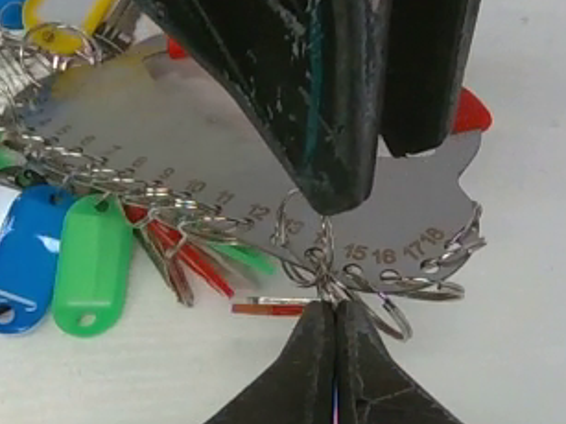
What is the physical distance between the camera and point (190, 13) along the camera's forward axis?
11.9cm

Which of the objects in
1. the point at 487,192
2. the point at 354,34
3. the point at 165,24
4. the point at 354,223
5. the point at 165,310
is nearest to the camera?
the point at 354,34

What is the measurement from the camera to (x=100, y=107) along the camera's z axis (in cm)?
19.8

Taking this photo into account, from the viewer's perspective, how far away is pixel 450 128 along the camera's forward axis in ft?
0.448

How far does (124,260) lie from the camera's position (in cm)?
23.5

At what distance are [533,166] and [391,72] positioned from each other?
16.9cm

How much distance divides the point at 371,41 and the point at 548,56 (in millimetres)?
209

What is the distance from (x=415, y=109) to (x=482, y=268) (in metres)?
0.152

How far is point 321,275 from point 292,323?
110mm

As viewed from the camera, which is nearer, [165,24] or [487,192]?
[165,24]

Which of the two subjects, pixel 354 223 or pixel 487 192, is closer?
pixel 354 223

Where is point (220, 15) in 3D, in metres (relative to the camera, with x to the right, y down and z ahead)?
(-0.010, -0.031, 0.115)

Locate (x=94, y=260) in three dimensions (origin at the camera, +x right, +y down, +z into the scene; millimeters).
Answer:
(-58, 15, 229)

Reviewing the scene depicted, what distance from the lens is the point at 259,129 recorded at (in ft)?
0.426

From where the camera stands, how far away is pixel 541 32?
0.933 ft

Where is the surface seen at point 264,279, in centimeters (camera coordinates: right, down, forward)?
(-0.6, 2.4, 25.4)

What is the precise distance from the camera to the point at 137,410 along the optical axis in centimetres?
24.3

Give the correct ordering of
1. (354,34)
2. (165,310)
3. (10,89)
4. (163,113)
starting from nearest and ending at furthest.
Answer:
(354,34) < (163,113) < (10,89) < (165,310)

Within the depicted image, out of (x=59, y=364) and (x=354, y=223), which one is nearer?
(x=354, y=223)

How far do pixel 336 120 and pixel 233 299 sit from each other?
0.482 ft

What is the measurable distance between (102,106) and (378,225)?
0.088 meters

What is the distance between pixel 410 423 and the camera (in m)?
0.083

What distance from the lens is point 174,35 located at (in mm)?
125
